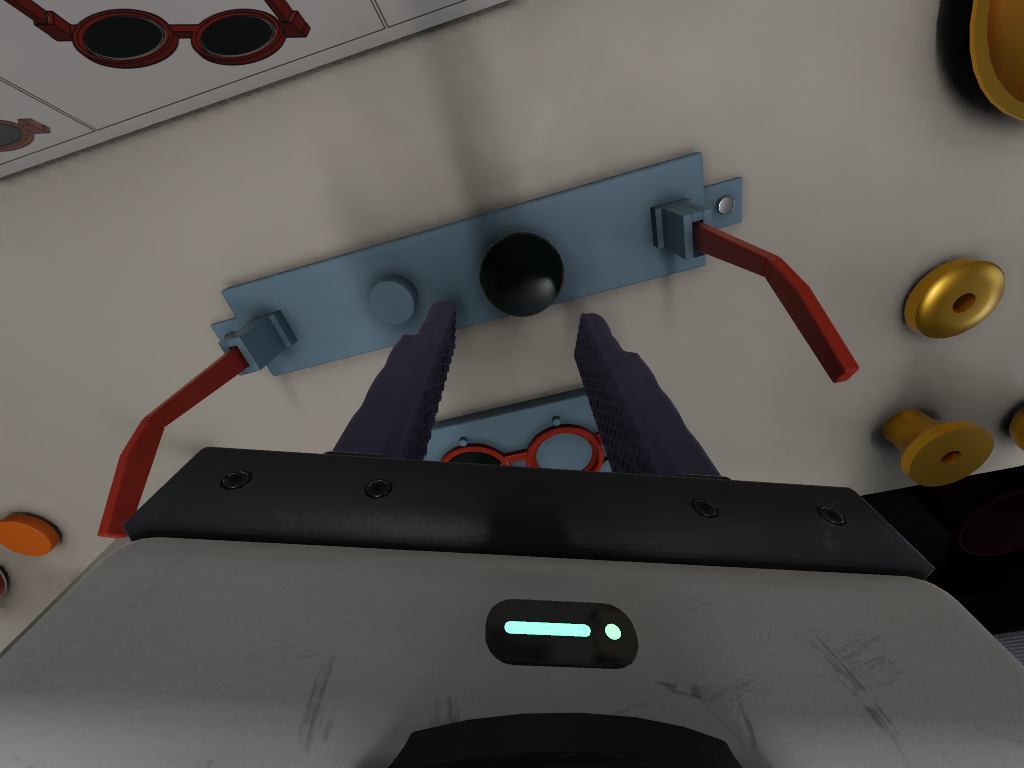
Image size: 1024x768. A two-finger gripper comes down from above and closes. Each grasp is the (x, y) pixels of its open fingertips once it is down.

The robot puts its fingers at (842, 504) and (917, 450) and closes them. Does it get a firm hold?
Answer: No

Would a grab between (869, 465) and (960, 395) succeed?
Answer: Yes

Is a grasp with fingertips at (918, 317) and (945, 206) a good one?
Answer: No

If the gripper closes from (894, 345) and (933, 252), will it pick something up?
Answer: No

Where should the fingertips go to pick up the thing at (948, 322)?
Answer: [[904, 346], [991, 239]]

